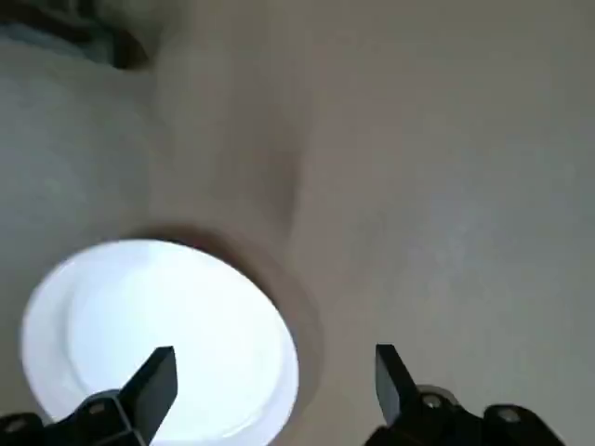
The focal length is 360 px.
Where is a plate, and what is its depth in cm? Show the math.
Pixel: (159, 334)
Endpoints: (21, 342), (293, 342)
Size in pixels = 293 - 21 = 272 px
True size ~ 18.7 cm
Depth = focal length * true size / size in pixels = 360 * 18.7 / 272 = 24.8 cm
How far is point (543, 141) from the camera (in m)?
0.207
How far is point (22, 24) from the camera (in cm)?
17.6
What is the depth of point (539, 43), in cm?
19.3
